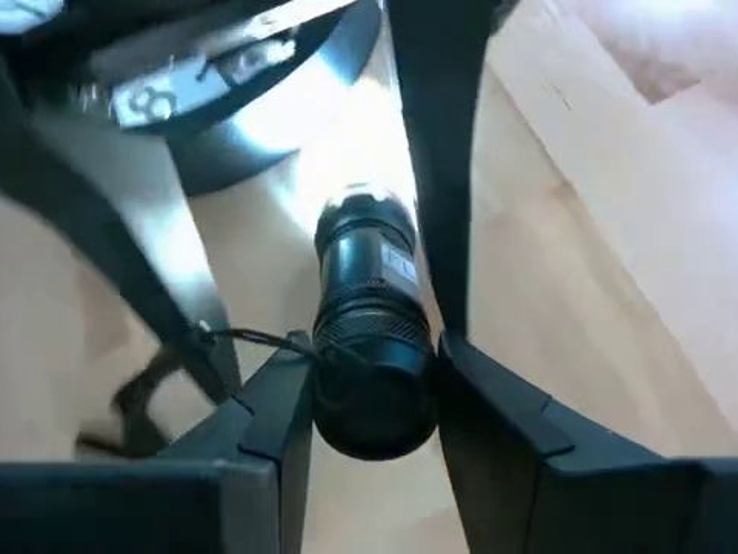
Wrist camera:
<question>whats closer to the camera the point at (317, 462) or the point at (372, 390)</question>
<answer>The point at (372, 390), I think.</answer>
<question>Am I right that the point at (635, 439) is closer to the camera than the point at (485, 379), or not?</question>
<answer>no</answer>
<question>The point at (372, 390) to the point at (97, 300), how far (cm)?</question>
<answer>Roughly 16.3 centimeters in a straight line.</answer>
<question>Which object has the greater depth, the point at (97, 300) or the point at (166, 230)?</question>
<answer>The more distant is the point at (97, 300).</answer>
<question>How far away does the point at (465, 354) sit from the point where this was shot (cm)?</question>
<answer>9.5 centimeters or so.</answer>
<question>Please give distance of the point at (166, 230) from the point at (465, 354). (in cm)</question>
<answer>7.5 centimeters</answer>
